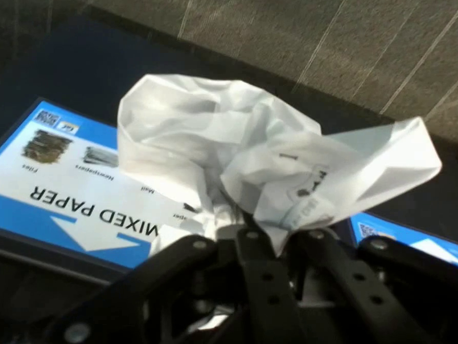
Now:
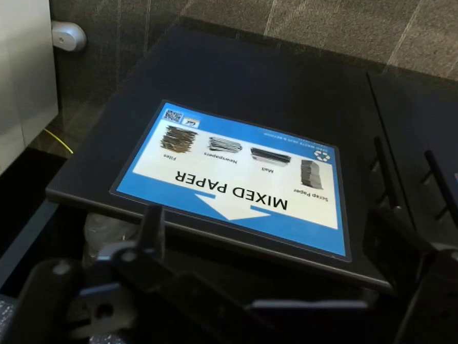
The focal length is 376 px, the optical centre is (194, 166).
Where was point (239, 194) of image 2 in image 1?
[106, 219]
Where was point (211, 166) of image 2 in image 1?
[80, 182]
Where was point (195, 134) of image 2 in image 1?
[69, 142]
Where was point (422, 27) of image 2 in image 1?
[331, 50]
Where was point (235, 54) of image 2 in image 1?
[140, 54]
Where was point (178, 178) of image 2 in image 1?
[34, 195]
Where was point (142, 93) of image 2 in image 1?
[15, 87]
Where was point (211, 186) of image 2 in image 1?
[74, 207]
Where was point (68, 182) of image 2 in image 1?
out of view
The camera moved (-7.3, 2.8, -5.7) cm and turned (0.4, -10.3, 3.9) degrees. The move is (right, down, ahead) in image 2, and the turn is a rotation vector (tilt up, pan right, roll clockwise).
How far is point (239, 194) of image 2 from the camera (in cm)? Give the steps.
In image 1: (106, 219)
Lens distortion: small
With the camera's turn undone = (106, 219) rotated by (-0.4, 10.3, -3.9) degrees = (179, 224)
Shift in x = 179 - 239 = -60 px
Pixels from centre = 179 - 194 = -15 px
Depth = (focal length × move right - pixels from centre × move ahead) / shift = (376 × (-7.3) - (-15) × (-5.7)) / (-60) = (-2744.8 - 85.5) / (-60) = -2830.3 / (-60) = 47.2 cm
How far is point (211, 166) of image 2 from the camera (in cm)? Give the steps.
In image 1: (80, 182)
Lens distortion: small
With the camera's turn undone = (80, 182) rotated by (-0.4, 10.3, -3.9) degrees = (152, 189)
Shift in x = 152 - 211 = -59 px
Pixels from centre = 152 - 194 = -42 px
Depth = (focal length × move right - pixels from centre × move ahead) / shift = (376 × (-7.3) - (-42) × (-5.7)) / (-59) = (-2744.8 - 239.4) / (-59) = -2984.2 / (-59) = 50.6 cm
